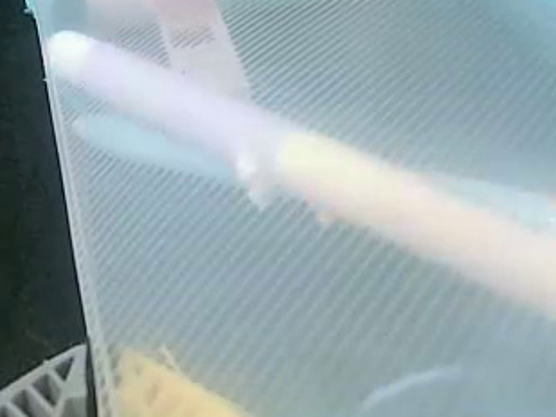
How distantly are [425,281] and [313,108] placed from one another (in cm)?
6.0

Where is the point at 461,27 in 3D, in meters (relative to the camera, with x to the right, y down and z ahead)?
(0.050, -0.049, 0.236)

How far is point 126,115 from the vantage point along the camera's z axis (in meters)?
0.219

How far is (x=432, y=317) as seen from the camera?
0.588 ft

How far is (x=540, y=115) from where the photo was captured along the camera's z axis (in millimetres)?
218

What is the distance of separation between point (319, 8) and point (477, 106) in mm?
54

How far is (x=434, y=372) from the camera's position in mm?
171

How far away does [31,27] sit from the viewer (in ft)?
0.724

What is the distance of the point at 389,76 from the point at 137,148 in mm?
70

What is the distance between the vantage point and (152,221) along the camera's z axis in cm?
19.9

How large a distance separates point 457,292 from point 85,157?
0.337ft

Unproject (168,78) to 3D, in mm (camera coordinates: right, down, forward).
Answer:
(-30, -36, 224)

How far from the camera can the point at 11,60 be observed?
219mm

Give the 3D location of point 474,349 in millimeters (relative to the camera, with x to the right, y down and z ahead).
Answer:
(40, 29, 175)

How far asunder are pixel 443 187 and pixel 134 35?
3.73 inches

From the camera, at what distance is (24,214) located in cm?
21.8

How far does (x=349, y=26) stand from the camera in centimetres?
23.6

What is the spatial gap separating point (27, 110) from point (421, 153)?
4.12 inches
